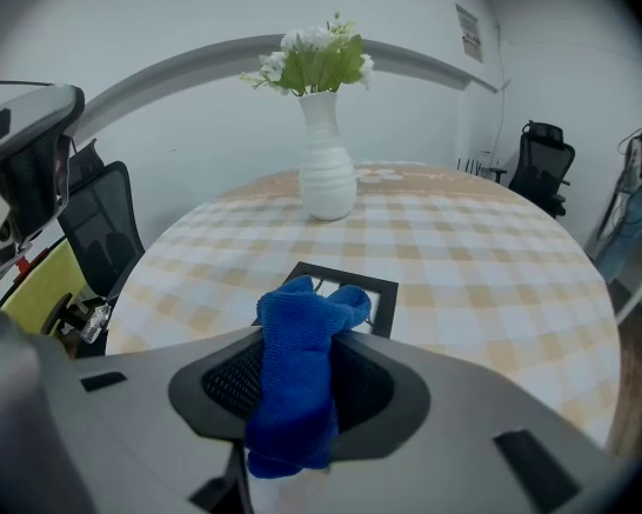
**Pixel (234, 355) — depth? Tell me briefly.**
The depth of pixel (234, 355) is 6.9 centimetres.

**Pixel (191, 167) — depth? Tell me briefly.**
The depth of pixel (191, 167) is 91.2 centimetres.

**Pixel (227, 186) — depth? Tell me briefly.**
The depth of pixel (227, 186) is 107.1 centimetres.

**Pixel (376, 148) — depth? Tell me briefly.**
The depth of pixel (376, 148) is 128.0 centimetres.

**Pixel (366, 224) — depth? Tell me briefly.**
The depth of pixel (366, 224) is 29.3 centimetres.

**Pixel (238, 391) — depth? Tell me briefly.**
The depth of pixel (238, 391) is 7.1 centimetres.

